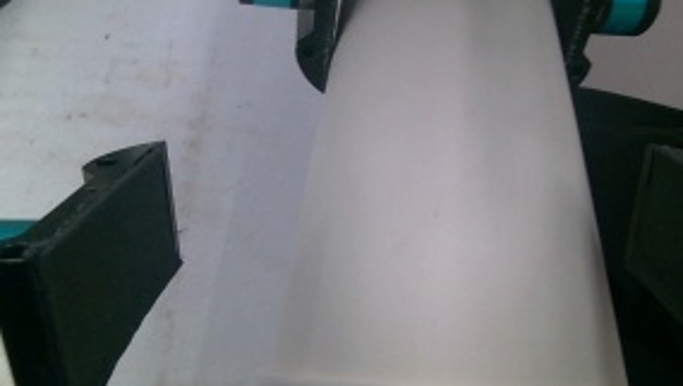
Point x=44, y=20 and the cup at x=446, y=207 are 0.274m apart.
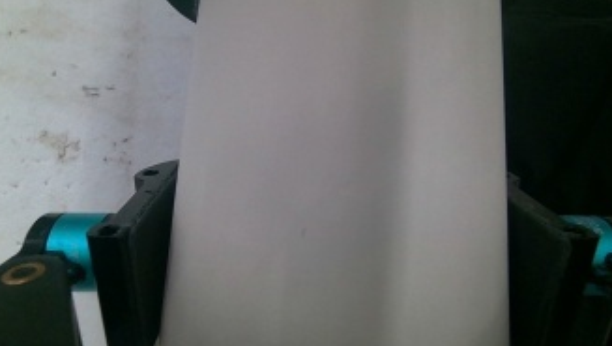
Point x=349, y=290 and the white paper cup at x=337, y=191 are 0.016m apart.
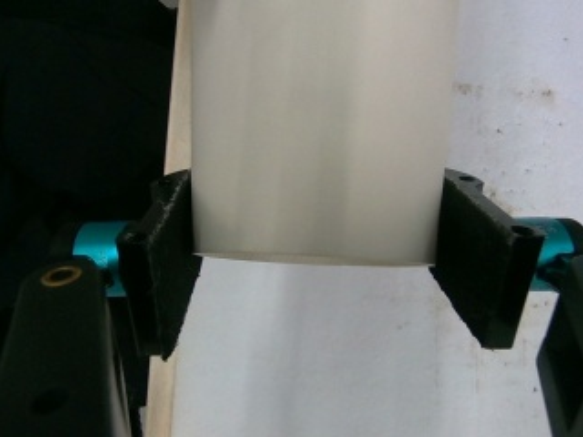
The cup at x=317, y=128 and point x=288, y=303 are 0.166m apart.
